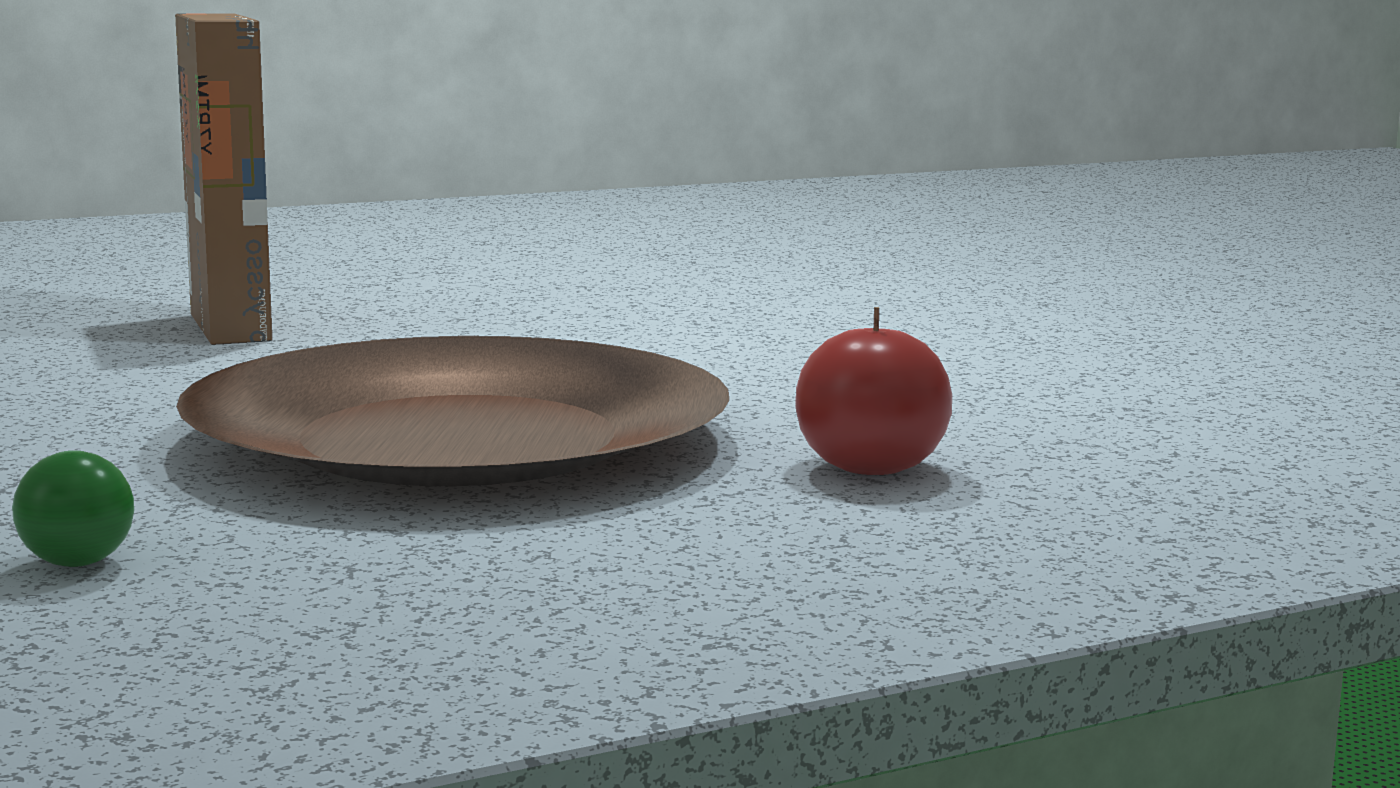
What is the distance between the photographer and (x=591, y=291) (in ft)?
4.086

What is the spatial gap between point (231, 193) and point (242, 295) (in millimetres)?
58

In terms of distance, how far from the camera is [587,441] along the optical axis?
0.862 m

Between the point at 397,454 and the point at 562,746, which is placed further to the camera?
the point at 397,454

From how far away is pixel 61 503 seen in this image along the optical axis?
2.208ft

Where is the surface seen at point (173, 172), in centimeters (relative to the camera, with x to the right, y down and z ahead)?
(-43.7, -18.4, 155.9)

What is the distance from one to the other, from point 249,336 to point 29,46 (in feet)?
1.799

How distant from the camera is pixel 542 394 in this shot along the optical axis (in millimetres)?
943

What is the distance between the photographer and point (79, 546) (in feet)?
2.226

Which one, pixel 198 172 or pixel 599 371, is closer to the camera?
pixel 599 371

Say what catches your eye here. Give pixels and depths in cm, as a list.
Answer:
- ball (73, 508): 67.4 cm
- plate (453, 406): 92.2 cm

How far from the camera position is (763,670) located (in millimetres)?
607

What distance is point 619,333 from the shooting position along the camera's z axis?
3.660 feet

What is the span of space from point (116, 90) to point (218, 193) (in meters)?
0.532

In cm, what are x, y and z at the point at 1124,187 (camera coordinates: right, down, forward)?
(40.8, -19.9, 180.8)

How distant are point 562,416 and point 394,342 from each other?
0.406 ft

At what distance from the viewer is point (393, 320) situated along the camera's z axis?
1144 millimetres

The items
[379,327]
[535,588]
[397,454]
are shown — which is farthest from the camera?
[379,327]
